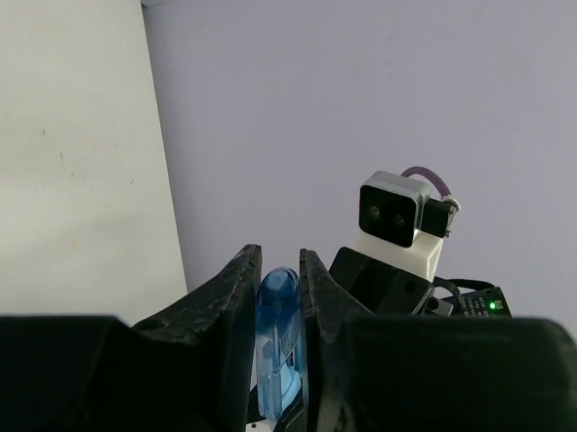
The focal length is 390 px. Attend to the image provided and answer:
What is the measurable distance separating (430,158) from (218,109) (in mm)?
429

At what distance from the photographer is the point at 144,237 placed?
0.675 metres

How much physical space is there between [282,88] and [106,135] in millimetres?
336

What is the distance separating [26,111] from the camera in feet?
1.546

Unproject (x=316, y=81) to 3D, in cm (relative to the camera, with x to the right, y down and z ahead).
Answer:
(5.5, -26.1, 73.8)

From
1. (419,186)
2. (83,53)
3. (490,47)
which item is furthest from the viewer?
(490,47)

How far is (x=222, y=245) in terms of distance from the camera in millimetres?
814

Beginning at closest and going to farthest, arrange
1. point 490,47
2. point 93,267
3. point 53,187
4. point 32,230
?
1. point 32,230
2. point 53,187
3. point 93,267
4. point 490,47

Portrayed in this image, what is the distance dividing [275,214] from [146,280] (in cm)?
27.4

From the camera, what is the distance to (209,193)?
80.7cm

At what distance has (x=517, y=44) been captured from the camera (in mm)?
644

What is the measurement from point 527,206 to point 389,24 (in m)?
0.413

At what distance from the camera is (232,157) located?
2.589 ft

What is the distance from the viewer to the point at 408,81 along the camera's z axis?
2.296 feet

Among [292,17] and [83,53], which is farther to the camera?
[292,17]

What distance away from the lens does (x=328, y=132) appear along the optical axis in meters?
0.743

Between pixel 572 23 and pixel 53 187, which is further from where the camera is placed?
pixel 572 23

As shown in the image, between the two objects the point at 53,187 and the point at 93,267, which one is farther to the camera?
the point at 93,267

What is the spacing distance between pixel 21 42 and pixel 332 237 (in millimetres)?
570

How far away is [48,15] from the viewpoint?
1.717ft

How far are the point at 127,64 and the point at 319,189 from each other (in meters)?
0.421

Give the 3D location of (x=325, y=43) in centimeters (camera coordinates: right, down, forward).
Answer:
(7.1, -33.1, 72.8)

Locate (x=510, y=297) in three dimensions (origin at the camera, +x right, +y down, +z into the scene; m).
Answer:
(0.404, 0.149, 0.688)
